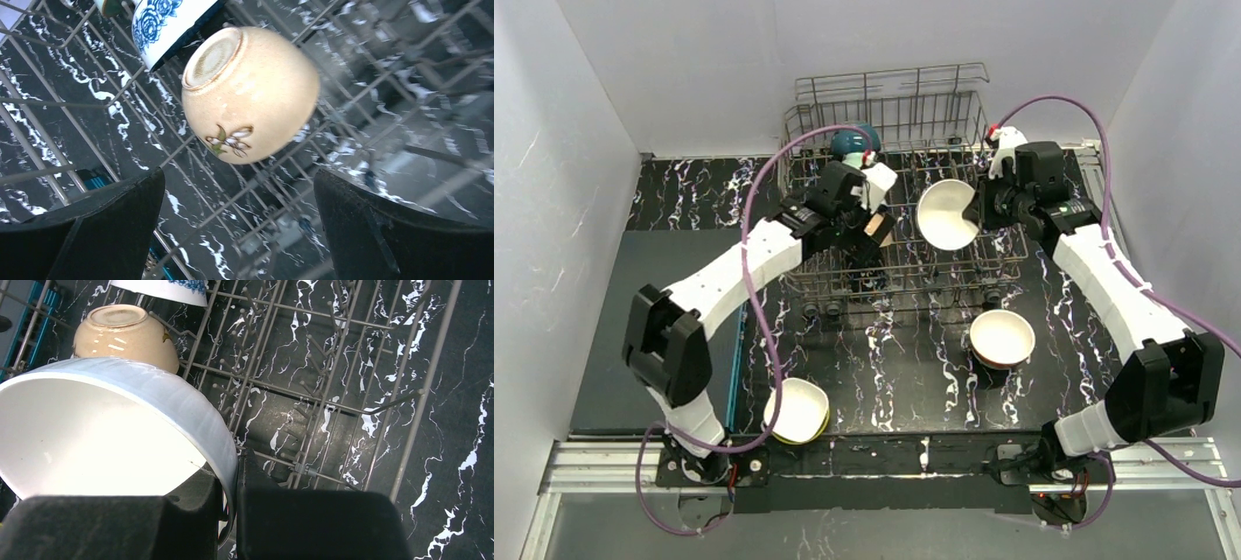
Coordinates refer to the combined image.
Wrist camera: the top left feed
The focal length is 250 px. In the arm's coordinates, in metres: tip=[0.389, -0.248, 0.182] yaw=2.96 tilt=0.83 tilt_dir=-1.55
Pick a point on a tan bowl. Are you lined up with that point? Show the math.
Tan bowl: at (250, 96)
Where the gripper would land if lowered vertically: (250, 162)
Offset right in the image ≈ 0.003 m
Offset up in the image ≈ 0.047 m
Image right, in the arm's axes = (cos(yaw), sin(yaw)) = (cos(2.96), sin(2.96)) = (-0.984, 0.181)
Image up, in the arm's axes = (-sin(yaw), cos(yaw)) = (-0.181, -0.984)
Move = offset right × image right + offset up × image up = 0.003 × (-0.984, 0.181) + 0.047 × (-0.181, -0.984) = (-0.011, -0.046) m
New position = tip + move = (0.389, -0.248) + (-0.011, -0.046) = (0.378, -0.294) m
Distance to move = √((-0.011)² + (-0.046)²) = 0.047 m
Lined up (within 0.02 m)? 0.047 ≥ 0.02, so no
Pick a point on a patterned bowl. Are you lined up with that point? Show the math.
Patterned bowl: at (160, 23)
Where the gripper would land if lowered vertically: (250, 162)
Offset right in the image ≈ -0.073 m
Offset up in the image ≈ 0.108 m
Image right, in the arm's axes = (cos(yaw), sin(yaw)) = (cos(2.96), sin(2.96)) = (-0.984, 0.181)
Image up, in the arm's axes = (-sin(yaw), cos(yaw)) = (-0.181, -0.984)
Move = offset right × image right + offset up × image up = -0.073 × (-0.984, 0.181) + 0.108 × (-0.181, -0.984) = (0.052, -0.119) m
New position = tip + move = (0.389, -0.248) + (0.052, -0.119) = (0.441, -0.367) m
Distance to move = √(0.052² + (-0.119)²) = 0.130 m
Lined up (within 0.02 m)? 0.130 ≥ 0.02, so no
